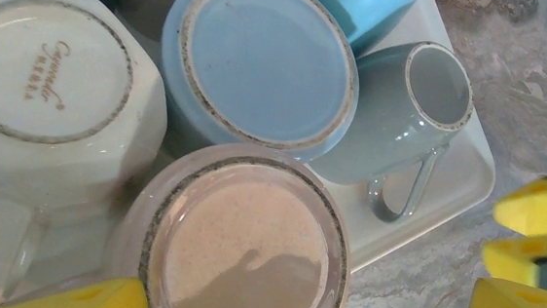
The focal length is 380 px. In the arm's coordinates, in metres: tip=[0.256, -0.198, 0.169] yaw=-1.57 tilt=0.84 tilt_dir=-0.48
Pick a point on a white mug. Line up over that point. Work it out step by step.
White mug: pixel (60, 78)
Where the gripper would land: (256, 291)
Error right in the picture ~ -0.066 m
Error up in the picture ~ 0.063 m
Picture right, in the arm's axes = (cos(yaw), sin(yaw)) = (cos(-1.57), sin(-1.57)) = (0.001, -1.000)
Picture up, in the arm's axes = (-sin(yaw), cos(yaw)) = (1.000, 0.001)
Move = error right * picture right + error up * picture up = -0.066 * (0.001, -1.000) + 0.063 * (1.000, 0.001) = (0.063, 0.066) m
Target = tip + move = (0.256, -0.198) + (0.063, 0.066) = (0.319, -0.132) m
Distance to move = sqrt(0.063**2 + 0.066**2) = 0.091 m
Already lined up (within 0.02 m)? 0.091 >= 0.02, so no
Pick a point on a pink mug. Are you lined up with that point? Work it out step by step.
Pink mug: pixel (241, 263)
Where the gripper would land: (256, 291)
Error right in the picture ~ -0.006 m
Error up in the picture ~ 0.009 m
Picture right, in the arm's axes = (cos(yaw), sin(yaw)) = (cos(-1.57), sin(-1.57)) = (0.001, -1.000)
Picture up, in the arm's axes = (-sin(yaw), cos(yaw)) = (1.000, 0.001)
Move = error right * picture right + error up * picture up = -0.006 * (0.001, -1.000) + 0.009 * (1.000, 0.001) = (0.009, 0.006) m
Target = tip + move = (0.256, -0.198) + (0.009, 0.006) = (0.265, -0.192) m
Distance to move = sqrt(0.009**2 + 0.006**2) = 0.011 m
Lined up (within 0.02 m)? 0.011 < 0.02, so yes
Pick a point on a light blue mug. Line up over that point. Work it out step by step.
Light blue mug: pixel (259, 58)
Where the gripper would land: (256, 291)
Error right in the picture ~ 0.008 m
Error up in the picture ~ 0.102 m
Picture right, in the arm's axes = (cos(yaw), sin(yaw)) = (cos(-1.57), sin(-1.57)) = (0.001, -1.000)
Picture up, in the arm's axes = (-sin(yaw), cos(yaw)) = (1.000, 0.001)
Move = error right * picture right + error up * picture up = 0.008 * (0.001, -1.000) + 0.102 * (1.000, 0.001) = (0.102, -0.008) m
Target = tip + move = (0.256, -0.198) + (0.102, -0.008) = (0.358, -0.206) m
Distance to move = sqrt(0.102**2 + (-0.008)**2) = 0.102 m
Already lined up (within 0.02 m)? 0.102 >= 0.02, so no
